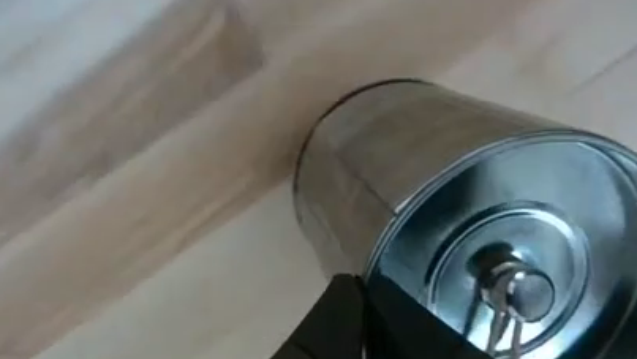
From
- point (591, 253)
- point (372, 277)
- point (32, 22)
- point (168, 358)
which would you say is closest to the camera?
point (372, 277)

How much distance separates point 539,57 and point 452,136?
17.4 cm

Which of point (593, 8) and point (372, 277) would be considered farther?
point (593, 8)

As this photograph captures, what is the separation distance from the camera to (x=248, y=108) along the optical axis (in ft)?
0.732

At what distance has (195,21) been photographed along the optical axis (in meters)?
0.210

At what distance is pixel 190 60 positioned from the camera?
212 mm

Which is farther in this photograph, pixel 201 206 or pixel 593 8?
pixel 593 8

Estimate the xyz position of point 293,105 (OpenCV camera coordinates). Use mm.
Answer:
(-11, -32, 229)

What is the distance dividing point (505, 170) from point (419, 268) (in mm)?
29

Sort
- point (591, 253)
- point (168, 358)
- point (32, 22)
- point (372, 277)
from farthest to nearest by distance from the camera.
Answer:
point (168, 358) > point (32, 22) > point (591, 253) > point (372, 277)

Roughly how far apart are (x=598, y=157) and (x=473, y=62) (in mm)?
143

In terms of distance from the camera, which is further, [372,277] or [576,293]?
[576,293]

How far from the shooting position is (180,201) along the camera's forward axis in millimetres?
220

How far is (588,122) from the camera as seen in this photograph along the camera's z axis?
0.927 feet

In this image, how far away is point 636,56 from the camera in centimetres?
28.5

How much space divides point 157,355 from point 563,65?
0.816 feet

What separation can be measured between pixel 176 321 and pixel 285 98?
11.1 cm

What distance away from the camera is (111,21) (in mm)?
200

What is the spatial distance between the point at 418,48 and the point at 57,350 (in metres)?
0.209

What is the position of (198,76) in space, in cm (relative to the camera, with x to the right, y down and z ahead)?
(-4.9, -4.2, 21.4)

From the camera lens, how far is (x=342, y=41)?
0.231 metres

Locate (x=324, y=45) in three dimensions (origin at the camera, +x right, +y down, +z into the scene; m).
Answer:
(0.003, -0.059, 0.229)

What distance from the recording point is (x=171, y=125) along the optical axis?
0.700 feet
